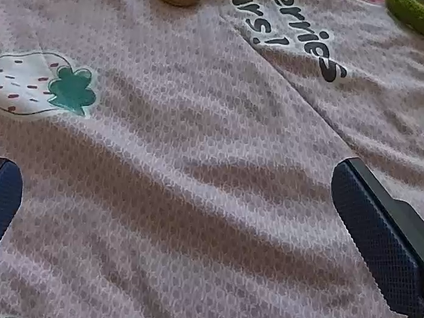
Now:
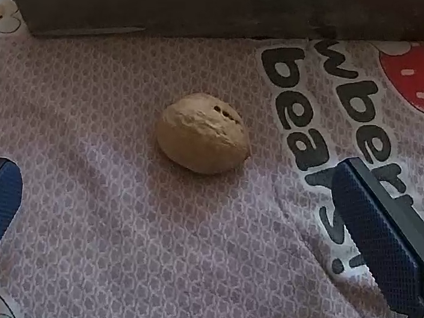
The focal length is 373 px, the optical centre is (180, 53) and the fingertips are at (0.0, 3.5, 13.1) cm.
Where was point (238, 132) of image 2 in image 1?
out of view
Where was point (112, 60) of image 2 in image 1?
out of view
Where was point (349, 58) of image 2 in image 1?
out of view
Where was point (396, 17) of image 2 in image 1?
out of view
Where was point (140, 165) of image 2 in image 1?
[145, 0]
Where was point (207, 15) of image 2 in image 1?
out of view
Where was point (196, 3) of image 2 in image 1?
out of view
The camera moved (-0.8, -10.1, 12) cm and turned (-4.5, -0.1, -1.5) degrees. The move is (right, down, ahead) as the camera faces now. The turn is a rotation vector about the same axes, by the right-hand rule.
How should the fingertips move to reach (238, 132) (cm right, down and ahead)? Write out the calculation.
Same point in image 1: out of view, so can't triangulate
Depth by eye ≈ 13.2 cm
Right of the camera = (x - centre x) × depth / focal length = (238 - 180) × 13.2 / 373 = 2.1 cm
Down from the camera = (y - centre y) × depth / focal length = (132 - 53) × 13.2 / 373 = 2.8 cm
Offset = (right, down, depth) - fingertips = (2.1, 2.8, 13.2) - (0.0, 3.5, 13.1) = (2.1, -0.7, 0.1) cm
Would closing now pinch that exact spot? maybe
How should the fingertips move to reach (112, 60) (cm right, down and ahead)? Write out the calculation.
Same point in image 1: out of view, so can't triangulate
Depth by eye ≈ 16.3 cm
Right of the camera = (x - centre x) × depth / focal length = (112 - 180) × 16.3 / 373 = -3.0 cm
Down from the camera = (y - centre y) × depth / focal length = (60 - 53) × 16.3 / 373 = 0.3 cm
Offset = (right, down, depth) - fingertips = (-3.0, 0.3, 16.3) - (0.0, 3.5, 13.1) = (-3.0, -3.2, 3.2) cm
Would closing now pinch that exact spot? no
